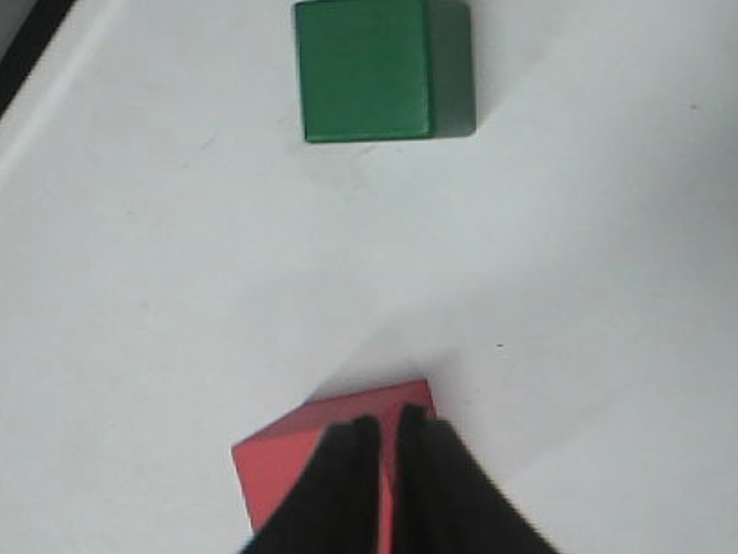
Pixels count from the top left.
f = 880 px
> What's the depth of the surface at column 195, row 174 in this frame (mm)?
~389 mm
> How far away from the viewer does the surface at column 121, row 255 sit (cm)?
~41.2 cm
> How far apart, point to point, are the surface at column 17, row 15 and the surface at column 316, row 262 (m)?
~0.164 m
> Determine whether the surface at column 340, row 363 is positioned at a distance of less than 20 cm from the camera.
no
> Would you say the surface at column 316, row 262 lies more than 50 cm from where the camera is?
no
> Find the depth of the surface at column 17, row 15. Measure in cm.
~37.7 cm
